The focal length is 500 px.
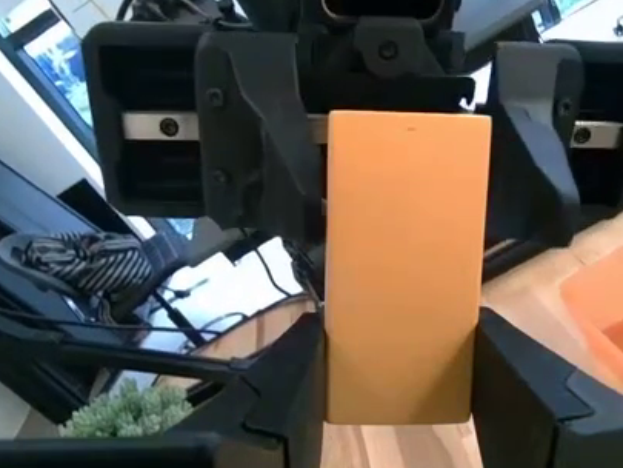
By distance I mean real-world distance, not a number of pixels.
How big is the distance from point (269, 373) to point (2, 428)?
10.936 ft

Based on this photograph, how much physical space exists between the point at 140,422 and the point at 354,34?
1.541 ft

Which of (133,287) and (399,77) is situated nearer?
(399,77)

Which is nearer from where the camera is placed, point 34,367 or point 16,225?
point 34,367

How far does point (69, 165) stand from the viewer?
346.3 centimetres

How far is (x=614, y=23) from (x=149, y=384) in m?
3.617

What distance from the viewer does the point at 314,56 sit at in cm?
16.0

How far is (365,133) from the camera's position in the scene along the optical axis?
9.0 centimetres

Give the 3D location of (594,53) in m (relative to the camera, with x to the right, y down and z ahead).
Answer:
(0.090, -0.057, 0.153)

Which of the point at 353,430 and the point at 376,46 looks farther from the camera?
the point at 353,430

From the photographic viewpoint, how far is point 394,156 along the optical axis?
90 mm

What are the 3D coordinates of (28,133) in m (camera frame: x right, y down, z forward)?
(-1.815, -0.646, 3.320)

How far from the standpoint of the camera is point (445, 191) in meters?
0.090

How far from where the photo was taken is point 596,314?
1.414ft

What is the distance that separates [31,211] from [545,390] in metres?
3.353

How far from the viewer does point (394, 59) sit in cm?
15.4

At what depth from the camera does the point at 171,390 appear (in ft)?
1.810

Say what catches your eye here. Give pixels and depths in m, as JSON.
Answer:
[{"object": "orange block", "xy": [403, 262], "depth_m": 0.092}]
